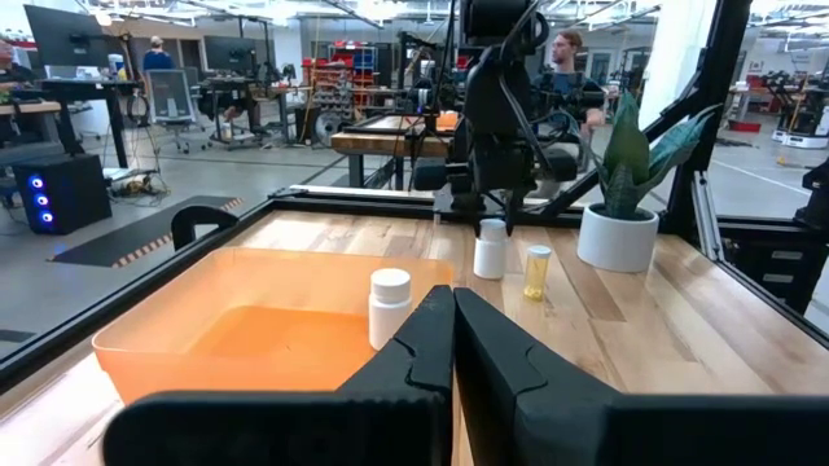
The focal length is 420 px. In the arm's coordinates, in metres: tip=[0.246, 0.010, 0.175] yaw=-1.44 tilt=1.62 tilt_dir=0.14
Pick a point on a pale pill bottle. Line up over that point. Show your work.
Pale pill bottle: pixel (539, 253)
Going straight down, the gripper lands: below the picture
Error right in the picture ≈ 0.130 m
Error up in the picture ≈ 0.363 m
Picture right, in the arm's axes = (cos(yaw), sin(yaw)) = (cos(-1.44), sin(-1.44)) = (0.130, -0.991)
Picture up, in the arm's axes = (-sin(yaw), cos(yaw)) = (0.991, 0.130)
Move = error right × picture right + error up × picture up = 0.130 × (0.130, -0.991) + 0.363 × (0.991, 0.130) = (0.377, -0.082) m
Target = tip + move = (0.246, 0.010) + (0.377, -0.082) = (0.623, -0.072) m
Length of the move = √(0.377² + (-0.082)²) = 0.386 m
Lined up before the move (within 0.02 m)? 0.386 ≥ 0.02, so no
